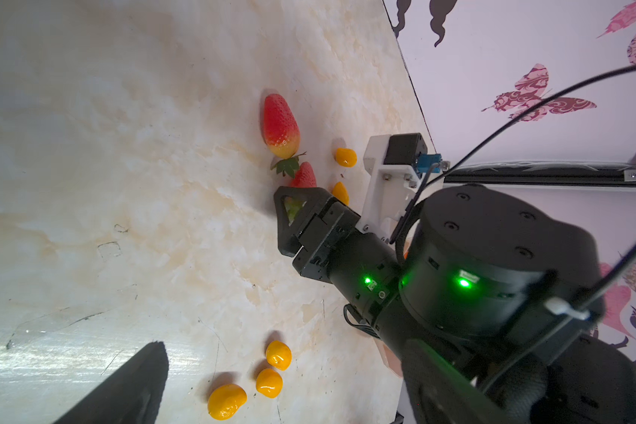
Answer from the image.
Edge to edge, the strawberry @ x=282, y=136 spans 3 cm.
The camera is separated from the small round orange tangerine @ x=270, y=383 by 28 cm.
